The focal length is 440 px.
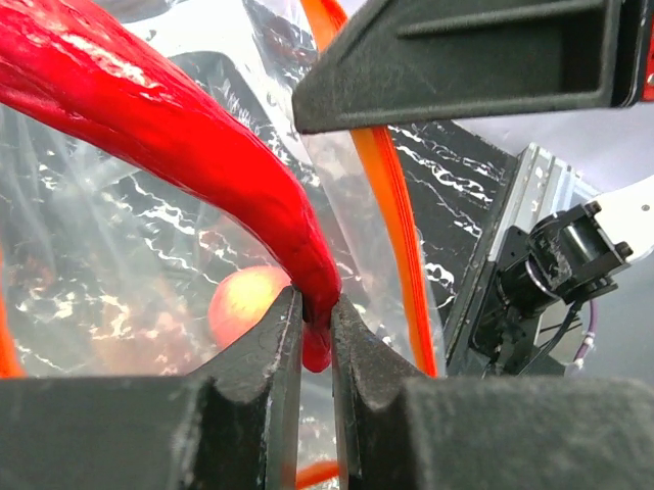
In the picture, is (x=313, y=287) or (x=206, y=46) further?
(x=206, y=46)

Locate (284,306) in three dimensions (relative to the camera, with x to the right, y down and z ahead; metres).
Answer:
(-0.012, 0.018, 0.126)

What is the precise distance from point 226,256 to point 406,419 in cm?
42.3

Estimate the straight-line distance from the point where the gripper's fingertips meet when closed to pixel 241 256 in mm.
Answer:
310

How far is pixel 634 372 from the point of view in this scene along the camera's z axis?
0.528 m

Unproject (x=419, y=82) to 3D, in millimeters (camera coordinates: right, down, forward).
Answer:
(25, -43, 118)

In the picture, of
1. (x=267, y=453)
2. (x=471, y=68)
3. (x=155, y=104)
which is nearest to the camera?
(x=267, y=453)

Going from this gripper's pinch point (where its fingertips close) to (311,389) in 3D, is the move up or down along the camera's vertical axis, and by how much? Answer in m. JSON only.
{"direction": "down", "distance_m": 0.111}

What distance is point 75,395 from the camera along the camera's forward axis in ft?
0.109

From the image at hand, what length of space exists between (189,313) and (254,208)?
12.74 inches

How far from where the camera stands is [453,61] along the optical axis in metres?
0.116

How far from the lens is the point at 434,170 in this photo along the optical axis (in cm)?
60.5

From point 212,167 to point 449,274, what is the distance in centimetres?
45.6

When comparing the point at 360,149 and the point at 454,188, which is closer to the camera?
the point at 360,149

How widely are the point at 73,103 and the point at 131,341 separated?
332mm

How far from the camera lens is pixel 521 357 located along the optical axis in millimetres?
481

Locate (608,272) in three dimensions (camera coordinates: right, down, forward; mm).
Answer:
(251, 24, 393)

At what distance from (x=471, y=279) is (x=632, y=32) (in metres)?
0.446

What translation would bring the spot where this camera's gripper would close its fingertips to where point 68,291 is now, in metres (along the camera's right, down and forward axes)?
(-0.221, 0.020, 0.230)

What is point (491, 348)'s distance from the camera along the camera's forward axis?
18.67 inches

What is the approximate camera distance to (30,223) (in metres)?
0.399

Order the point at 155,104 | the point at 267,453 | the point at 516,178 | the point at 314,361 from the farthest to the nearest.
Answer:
the point at 516,178 → the point at 314,361 → the point at 155,104 → the point at 267,453

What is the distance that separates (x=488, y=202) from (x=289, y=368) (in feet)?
1.853

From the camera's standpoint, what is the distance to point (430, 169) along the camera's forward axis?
60.2cm

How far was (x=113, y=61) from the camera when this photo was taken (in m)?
0.084

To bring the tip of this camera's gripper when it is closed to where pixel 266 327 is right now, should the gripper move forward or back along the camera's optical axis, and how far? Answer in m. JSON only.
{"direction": "back", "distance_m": 0.038}
